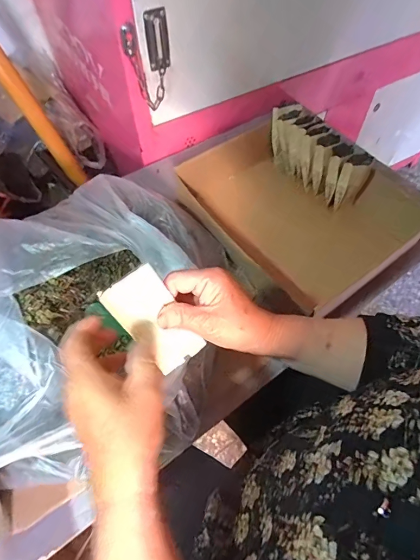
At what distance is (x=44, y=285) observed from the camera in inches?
17.24

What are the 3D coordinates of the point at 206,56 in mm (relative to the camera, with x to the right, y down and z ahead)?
(-8, -617, 988)

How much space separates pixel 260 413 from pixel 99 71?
0.69 meters

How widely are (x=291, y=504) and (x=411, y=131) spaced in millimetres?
1500

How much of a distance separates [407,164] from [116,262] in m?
1.46

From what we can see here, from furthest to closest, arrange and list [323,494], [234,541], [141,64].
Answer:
[141,64] → [234,541] → [323,494]

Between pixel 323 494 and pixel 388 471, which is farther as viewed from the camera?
pixel 323 494

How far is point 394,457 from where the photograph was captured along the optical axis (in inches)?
8.54

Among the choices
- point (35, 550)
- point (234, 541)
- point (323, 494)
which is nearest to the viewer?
point (323, 494)

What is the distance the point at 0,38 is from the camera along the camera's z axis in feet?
3.08

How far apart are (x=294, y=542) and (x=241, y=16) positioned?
1.10 metres

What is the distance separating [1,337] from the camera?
1.295 ft

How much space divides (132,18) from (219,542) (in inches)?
26.38

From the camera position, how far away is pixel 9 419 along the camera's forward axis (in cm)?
37.3

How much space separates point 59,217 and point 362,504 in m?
0.49

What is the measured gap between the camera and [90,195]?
0.54 metres

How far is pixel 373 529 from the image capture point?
0.651 feet

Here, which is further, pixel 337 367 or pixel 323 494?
pixel 337 367

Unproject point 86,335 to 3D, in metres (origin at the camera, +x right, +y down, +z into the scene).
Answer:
(-0.103, 0.046, 0.312)

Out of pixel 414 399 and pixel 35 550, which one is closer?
pixel 414 399

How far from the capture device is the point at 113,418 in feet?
0.86

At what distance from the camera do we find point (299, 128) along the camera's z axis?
1.962 ft

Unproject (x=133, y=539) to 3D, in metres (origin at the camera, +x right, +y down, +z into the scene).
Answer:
(-0.049, 0.168, 0.242)
